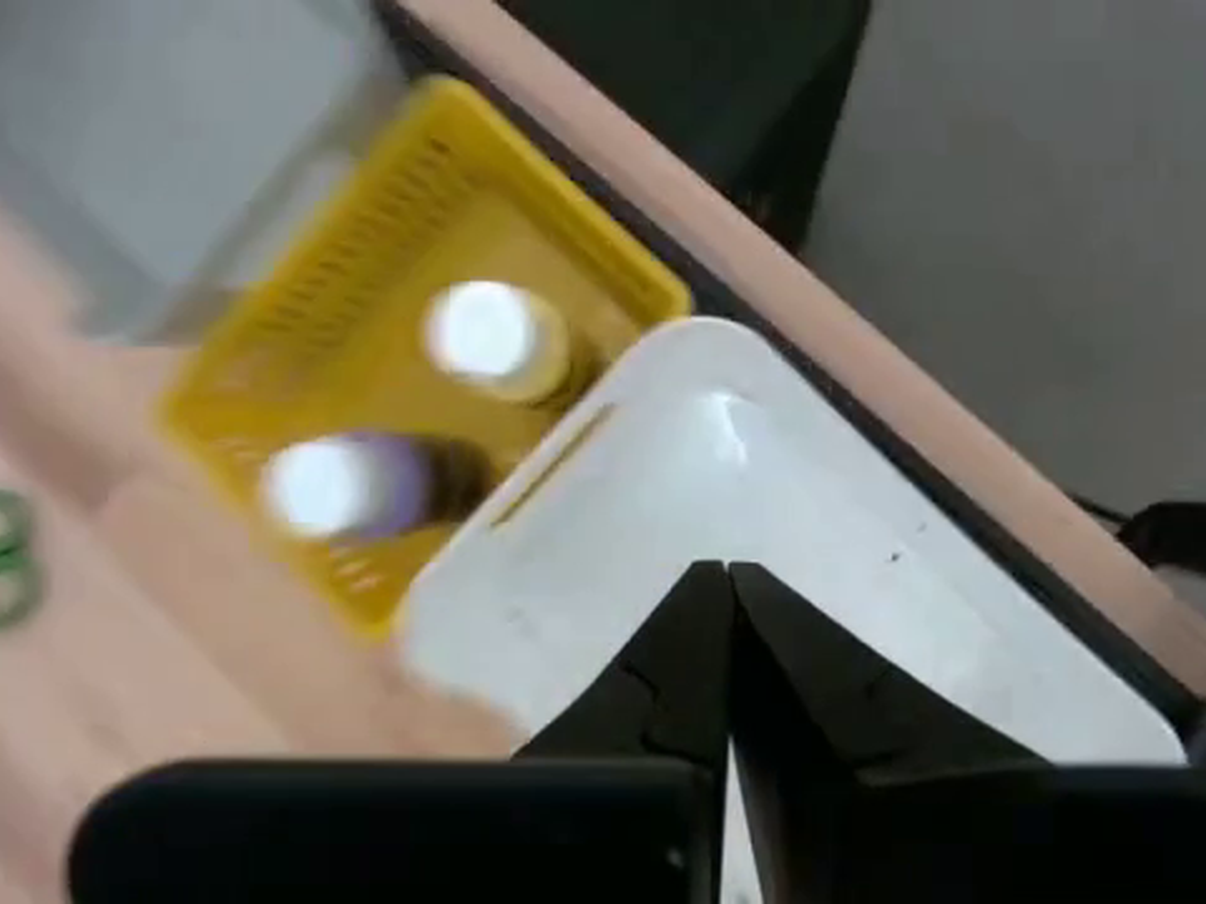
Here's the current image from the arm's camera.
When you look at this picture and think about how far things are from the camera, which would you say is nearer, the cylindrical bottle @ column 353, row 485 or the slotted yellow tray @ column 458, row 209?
cylindrical bottle
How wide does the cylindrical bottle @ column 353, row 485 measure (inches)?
1.2
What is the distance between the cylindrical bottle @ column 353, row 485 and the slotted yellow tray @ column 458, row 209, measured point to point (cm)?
13.7
